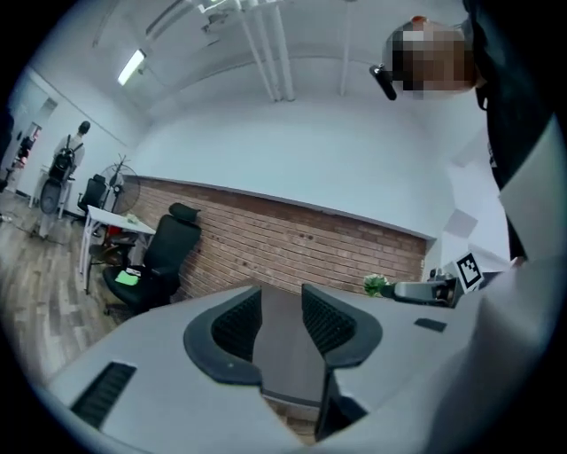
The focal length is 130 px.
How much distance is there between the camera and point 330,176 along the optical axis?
1013 mm

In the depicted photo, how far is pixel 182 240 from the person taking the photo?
3.379 ft

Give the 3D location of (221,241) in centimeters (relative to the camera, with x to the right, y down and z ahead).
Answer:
(-55.6, 18.8, 117.0)

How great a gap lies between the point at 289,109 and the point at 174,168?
1.64 m

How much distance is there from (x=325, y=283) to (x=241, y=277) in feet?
2.24

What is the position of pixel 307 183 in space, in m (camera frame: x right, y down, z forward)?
(0.206, -0.297, 1.028)

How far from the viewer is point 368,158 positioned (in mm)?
997

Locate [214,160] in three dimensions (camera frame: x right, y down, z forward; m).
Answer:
(-0.731, -0.670, 1.296)

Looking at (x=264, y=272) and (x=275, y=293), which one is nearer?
(x=275, y=293)

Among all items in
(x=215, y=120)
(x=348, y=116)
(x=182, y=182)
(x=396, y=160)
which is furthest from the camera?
(x=215, y=120)

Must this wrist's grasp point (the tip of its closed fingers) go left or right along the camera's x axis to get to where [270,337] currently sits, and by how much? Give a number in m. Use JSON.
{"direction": "left", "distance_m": 0.047}

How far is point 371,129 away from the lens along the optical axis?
106.7cm

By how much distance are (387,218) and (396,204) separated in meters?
0.16

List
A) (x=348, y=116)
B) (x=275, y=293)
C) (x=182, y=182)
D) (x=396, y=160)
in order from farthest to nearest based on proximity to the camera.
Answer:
1. (x=182, y=182)
2. (x=348, y=116)
3. (x=396, y=160)
4. (x=275, y=293)

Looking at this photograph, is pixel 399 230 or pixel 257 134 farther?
pixel 257 134

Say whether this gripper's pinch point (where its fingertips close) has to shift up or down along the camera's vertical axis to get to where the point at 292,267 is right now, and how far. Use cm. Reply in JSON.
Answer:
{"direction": "down", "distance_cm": 30.7}

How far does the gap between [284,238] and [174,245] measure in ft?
3.23

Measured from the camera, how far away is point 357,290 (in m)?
0.88

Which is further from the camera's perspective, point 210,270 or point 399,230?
point 210,270

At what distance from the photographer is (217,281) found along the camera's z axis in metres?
1.07

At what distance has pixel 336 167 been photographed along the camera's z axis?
1.03 m

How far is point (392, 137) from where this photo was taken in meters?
1.01

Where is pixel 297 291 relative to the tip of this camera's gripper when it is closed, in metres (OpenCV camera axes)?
(0.110, 0.485, 0.843)

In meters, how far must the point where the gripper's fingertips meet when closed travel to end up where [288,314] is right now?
0.62

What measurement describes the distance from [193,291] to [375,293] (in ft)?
4.97

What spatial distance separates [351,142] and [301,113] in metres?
0.68

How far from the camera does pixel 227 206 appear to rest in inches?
49.74
